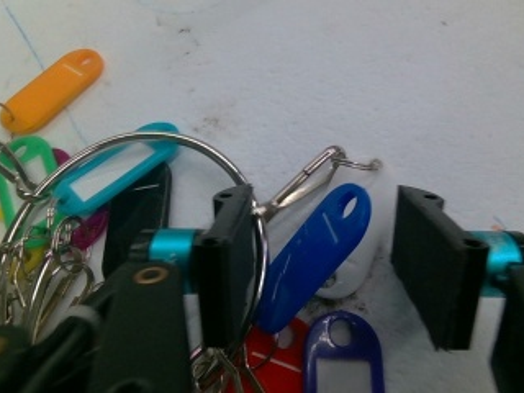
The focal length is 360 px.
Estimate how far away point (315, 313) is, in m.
0.10
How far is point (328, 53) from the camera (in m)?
0.14
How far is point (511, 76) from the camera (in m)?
0.13
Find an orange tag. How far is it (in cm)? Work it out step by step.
Pixel: (38, 102)
Edges: (7, 128), (97, 54)
Size in pixels = √((97 − 7)² + (128 − 54)²) = 117 px
True size ≈ 4.7 cm
Depth = focal length × true size ÷ size in pixels = 360 × 4.7 ÷ 117 = 14.5 cm
